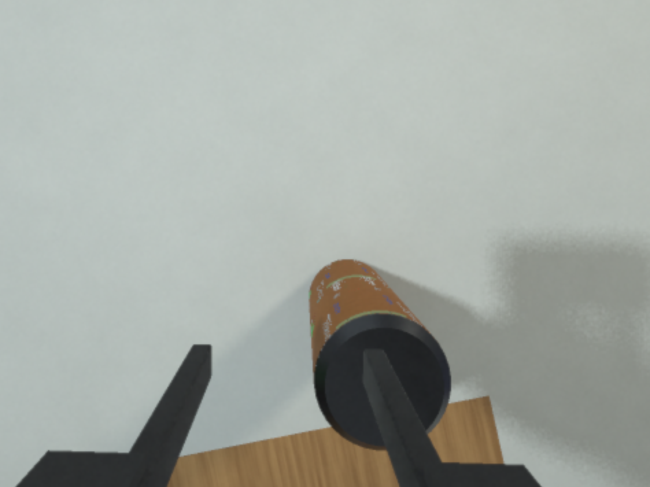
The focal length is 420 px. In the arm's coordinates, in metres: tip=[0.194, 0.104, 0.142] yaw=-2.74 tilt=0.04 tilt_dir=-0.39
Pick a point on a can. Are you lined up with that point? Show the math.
Can: at (357, 328)
Spot straight below the gripper: (296, 258)
Gap right in the picture ≈ 0.025 m
Gap up in the picture ≈ -0.004 m
Picture right, in the arm's axes = (cos(yaw), sin(yaw)) = (cos(-2.74), sin(-2.74)) = (-0.920, -0.391)
Picture up, in the arm's axes = (-sin(yaw), cos(yaw)) = (0.391, -0.920)
Move = gap right · picture right + gap up · picture up = 0.025 · (-0.920, -0.391) + (-0.004) · (0.391, -0.920) = (-0.025, -0.006) m
New position = tip + move = (0.194, 0.104) + (-0.025, -0.006) = (0.169, 0.098) m
Distance to move = √((-0.025)² + (-0.006)²) = 0.026 m
Lined up (within 0.02 m)? 0.026 ≥ 0.02, so no
